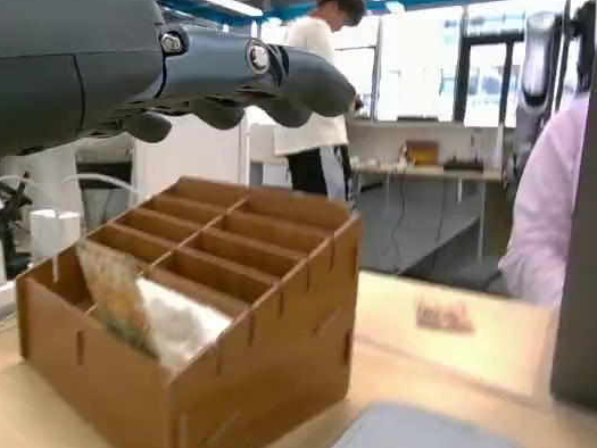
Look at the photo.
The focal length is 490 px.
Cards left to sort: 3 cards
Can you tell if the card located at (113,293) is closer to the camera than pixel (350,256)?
yes
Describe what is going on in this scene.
A brown organizer divided into slots stands on a light wooden table, with a couple of flat items in its front slots and a dark robotic hand above it. Behind it is a bright room with a person standing in a pale top, a long table along the windows, and part of another person in pale pink at the right.
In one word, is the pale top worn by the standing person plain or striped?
Plain
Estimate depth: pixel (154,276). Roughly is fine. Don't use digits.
three hundred seven millimetres
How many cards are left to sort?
3 cards
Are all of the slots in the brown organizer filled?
No, many of its slots are empty.
